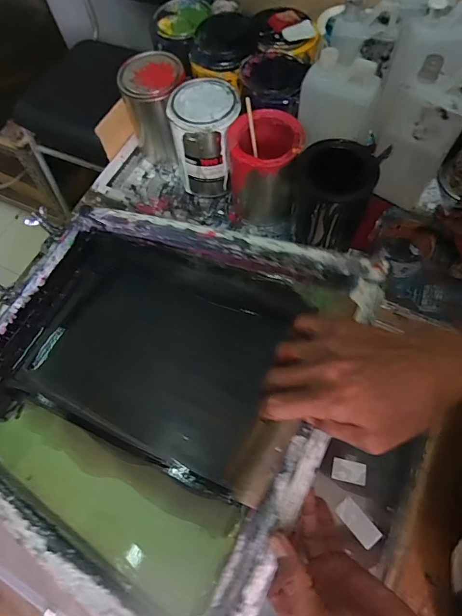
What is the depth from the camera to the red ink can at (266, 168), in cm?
61.9
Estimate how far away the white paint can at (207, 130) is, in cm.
64.6
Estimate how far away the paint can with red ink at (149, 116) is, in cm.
67.9
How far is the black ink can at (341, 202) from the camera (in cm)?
59.1
